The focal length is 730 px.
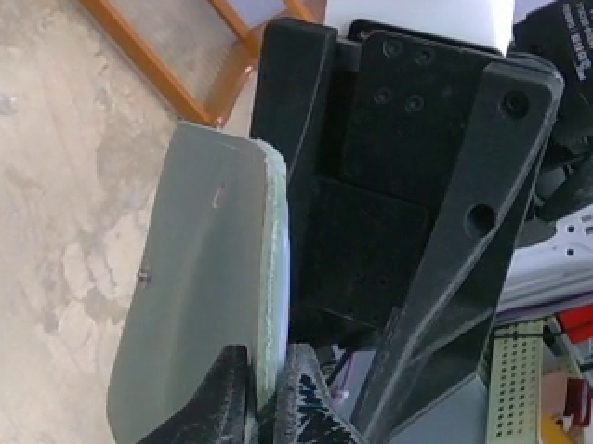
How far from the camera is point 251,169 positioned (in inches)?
5.63

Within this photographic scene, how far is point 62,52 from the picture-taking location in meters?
0.619

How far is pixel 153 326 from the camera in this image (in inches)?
6.66

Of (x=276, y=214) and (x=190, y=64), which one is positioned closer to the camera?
(x=276, y=214)

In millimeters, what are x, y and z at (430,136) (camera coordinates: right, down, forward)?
(40, -25, 215)

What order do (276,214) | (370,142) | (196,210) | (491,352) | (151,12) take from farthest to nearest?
(491,352) > (151,12) > (370,142) > (196,210) > (276,214)

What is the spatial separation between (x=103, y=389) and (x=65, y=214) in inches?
5.44

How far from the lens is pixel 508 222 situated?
20.7 cm

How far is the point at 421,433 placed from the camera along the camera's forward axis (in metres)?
0.901

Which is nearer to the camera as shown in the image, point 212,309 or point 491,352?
point 212,309

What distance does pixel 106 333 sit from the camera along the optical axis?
56.2 centimetres

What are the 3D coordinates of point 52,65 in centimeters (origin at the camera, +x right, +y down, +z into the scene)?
(-20.2, -12.9, 60.6)

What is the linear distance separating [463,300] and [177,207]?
0.095 metres

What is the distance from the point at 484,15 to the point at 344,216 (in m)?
0.074

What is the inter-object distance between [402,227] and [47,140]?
42.7cm

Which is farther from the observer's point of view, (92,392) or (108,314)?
(108,314)

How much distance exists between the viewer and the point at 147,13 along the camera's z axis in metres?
0.734

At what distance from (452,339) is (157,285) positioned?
9.5 cm

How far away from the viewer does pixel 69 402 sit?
1.693 ft

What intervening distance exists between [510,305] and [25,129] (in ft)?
2.250

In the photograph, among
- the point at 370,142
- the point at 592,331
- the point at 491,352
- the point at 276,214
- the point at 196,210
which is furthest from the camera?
the point at 592,331

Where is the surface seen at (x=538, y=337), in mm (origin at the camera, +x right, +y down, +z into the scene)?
(379, 181, 1121)

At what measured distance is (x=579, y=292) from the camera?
929mm
